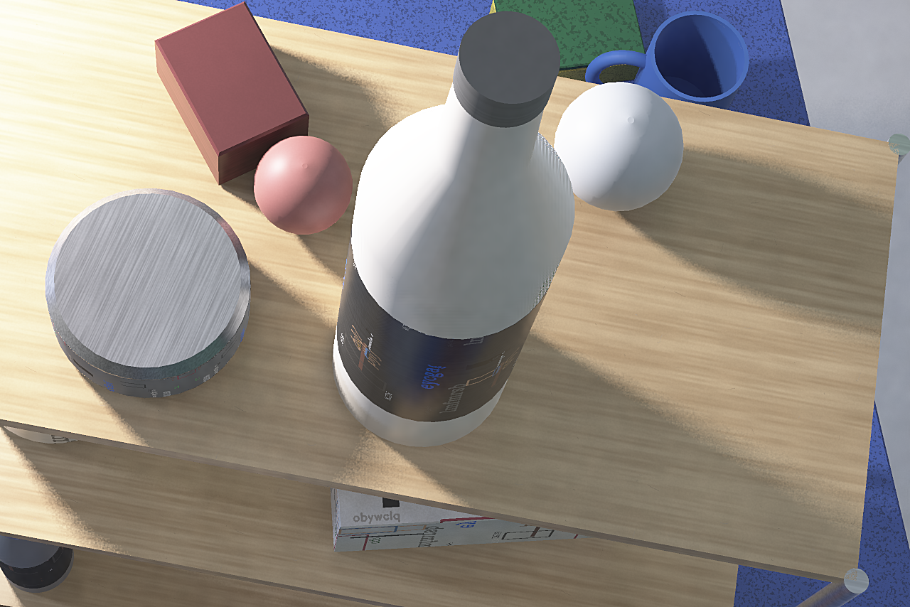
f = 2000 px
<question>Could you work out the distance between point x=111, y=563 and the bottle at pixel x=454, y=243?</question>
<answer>About 71.2 cm</answer>
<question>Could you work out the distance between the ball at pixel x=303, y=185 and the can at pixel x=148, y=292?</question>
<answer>About 7.9 cm</answer>
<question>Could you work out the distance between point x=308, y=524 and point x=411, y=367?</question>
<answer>About 35.1 cm</answer>
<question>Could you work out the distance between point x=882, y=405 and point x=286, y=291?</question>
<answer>About 153.8 cm</answer>
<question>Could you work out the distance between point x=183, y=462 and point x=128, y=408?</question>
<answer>About 24.4 cm</answer>
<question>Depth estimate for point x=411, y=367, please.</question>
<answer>About 75.2 cm</answer>
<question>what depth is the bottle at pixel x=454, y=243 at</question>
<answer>About 65.8 cm</answer>
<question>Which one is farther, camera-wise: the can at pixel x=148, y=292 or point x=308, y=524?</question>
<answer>Point x=308, y=524</answer>
